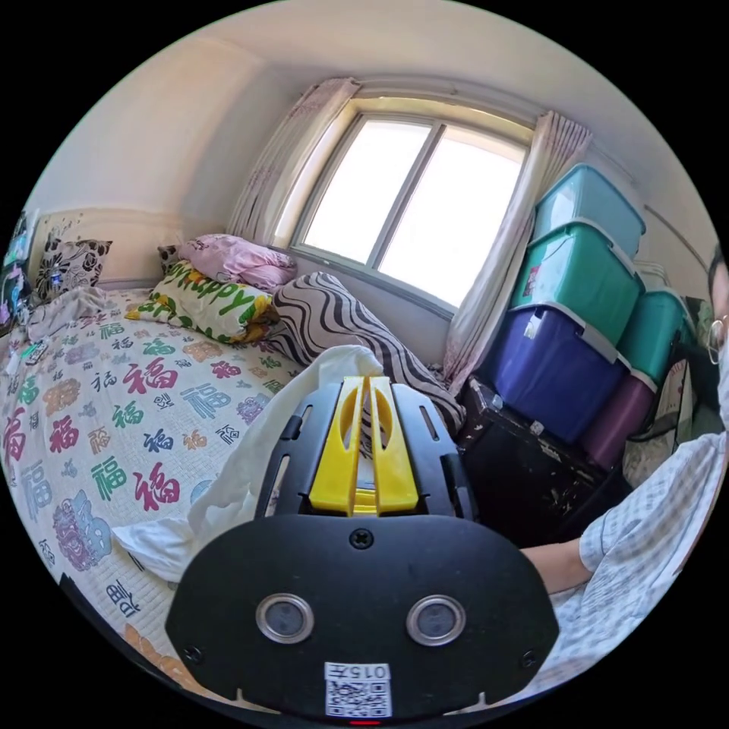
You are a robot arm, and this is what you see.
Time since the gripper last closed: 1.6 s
Camera distance of the pillows @ column 221, row 292? Answer in cm. Round it. Format: JSON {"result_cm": 114}
Work out how far the spot at pixel column 282, row 237 is from the pillows @ column 221, row 292. Answer in cm. Round it. Format: JSON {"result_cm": 103}
Looking at this photo, is the spot at pixel column 287, row 245 or the spot at pixel column 410, row 308 farther from where the picture was taken? Format: JSON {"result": "spot at pixel column 287, row 245"}
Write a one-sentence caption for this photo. A gripper is held up in a bedroom with a patterned bed, a bright window and stacked storage bins.
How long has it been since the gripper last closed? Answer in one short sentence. It has been 1.6 s since the gripper last closed.
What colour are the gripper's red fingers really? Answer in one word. Yellow
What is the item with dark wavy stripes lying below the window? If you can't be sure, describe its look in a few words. Wavy-striped bedding or fabric
Where along the depth axis is the spot at pixel column 307, row 201, counting from the camera? Answer in cm. Round it. Format: JSON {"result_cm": 171}
